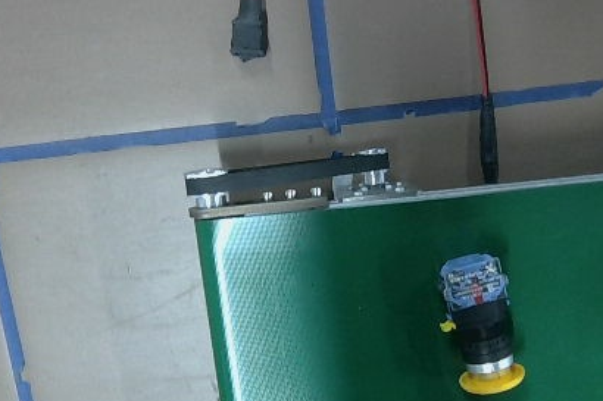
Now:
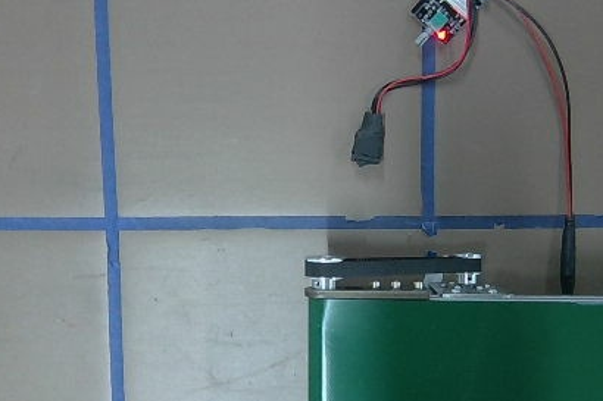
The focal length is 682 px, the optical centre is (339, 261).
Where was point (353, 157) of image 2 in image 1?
[234, 52]
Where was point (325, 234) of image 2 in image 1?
[216, 144]
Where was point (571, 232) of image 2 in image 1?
[489, 113]
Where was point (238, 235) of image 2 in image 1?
[118, 156]
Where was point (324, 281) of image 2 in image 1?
[208, 198]
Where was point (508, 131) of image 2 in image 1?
[408, 3]
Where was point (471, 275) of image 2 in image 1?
[378, 173]
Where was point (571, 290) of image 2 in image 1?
[494, 177]
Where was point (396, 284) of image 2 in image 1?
[291, 193]
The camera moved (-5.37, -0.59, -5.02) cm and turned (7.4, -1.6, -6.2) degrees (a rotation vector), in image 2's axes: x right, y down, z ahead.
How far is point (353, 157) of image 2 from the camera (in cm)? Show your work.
Same point in image 1: (234, 52)
Lens distortion: small
With the camera's turn undone = (234, 52) rotated by (-7.4, 1.6, 6.2) degrees = (274, 137)
Shift in x = 274 - 353 = -79 px
Pixels from centre = 274 - 339 = -65 px
Depth = (focal length · move right - pixels from centre · move ahead) / shift = (682 · (-5.37) - (-65) · (-5.02)) / (-79) = (-3662.34 - 326.3) / (-79) = -3988.64 / (-79) = 50.5 cm
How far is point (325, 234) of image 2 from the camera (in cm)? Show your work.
Same point in image 1: (216, 144)
Lens distortion: small
With the camera's turn undone = (216, 144) rotated by (-7.4, 1.6, 6.2) degrees = (246, 222)
Shift in x = 246 - 325 = -79 px
Pixels from centre = 246 - 339 = -93 px
Depth = (focal length · move right - pixels from centre · move ahead) / shift = (682 · (-5.37) - (-93) · (-5.02)) / (-79) = (-3662.34 - 466.86) / (-79) = -4129.2 / (-79) = 52.3 cm
